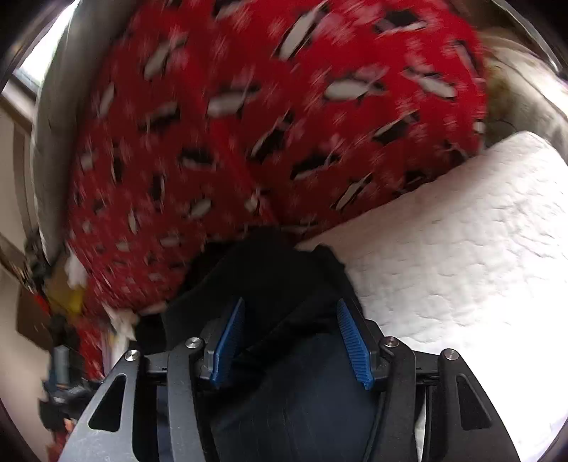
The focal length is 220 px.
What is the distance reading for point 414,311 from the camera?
129 mm

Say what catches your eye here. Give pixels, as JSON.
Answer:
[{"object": "white quilted cover", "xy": [462, 256]}]

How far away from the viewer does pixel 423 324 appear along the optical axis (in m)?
0.120
